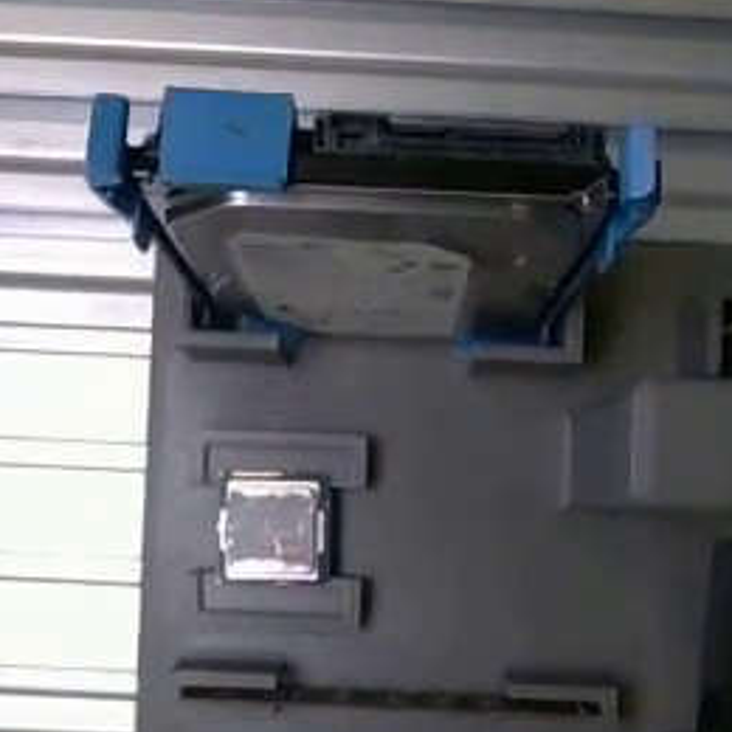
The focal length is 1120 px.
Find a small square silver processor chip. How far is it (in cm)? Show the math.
Pixel: (271, 513)
Edge pixels: (218, 527), (325, 527)
Span in the image = 325 - 218 = 107 px
Real span: about 3.5 cm
Depth = focal length * real span / span in the image = 1120 * 3.5 / 107 = 36.6 cm
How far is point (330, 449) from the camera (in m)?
0.367
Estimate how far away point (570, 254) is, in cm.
26.4
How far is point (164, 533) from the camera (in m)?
0.373
